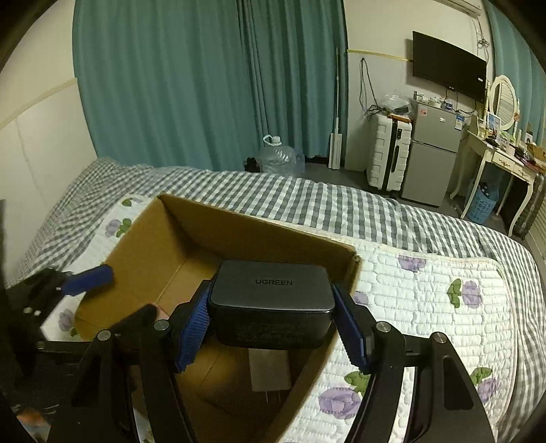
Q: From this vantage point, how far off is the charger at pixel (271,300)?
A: The charger at pixel (271,300) sits about 10.0 centimetres away.
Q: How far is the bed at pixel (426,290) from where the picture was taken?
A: Close to 21.6 centimetres.
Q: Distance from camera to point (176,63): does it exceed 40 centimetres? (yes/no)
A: Yes
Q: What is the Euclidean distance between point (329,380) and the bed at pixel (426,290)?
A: My estimate is 16.9 centimetres.
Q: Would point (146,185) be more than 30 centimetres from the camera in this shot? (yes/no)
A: Yes
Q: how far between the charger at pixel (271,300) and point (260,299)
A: About 0.5 centimetres, straight-line.
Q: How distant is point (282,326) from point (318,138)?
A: Around 212.5 centimetres, point to point.
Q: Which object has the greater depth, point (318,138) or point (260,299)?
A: Looks like point (318,138).
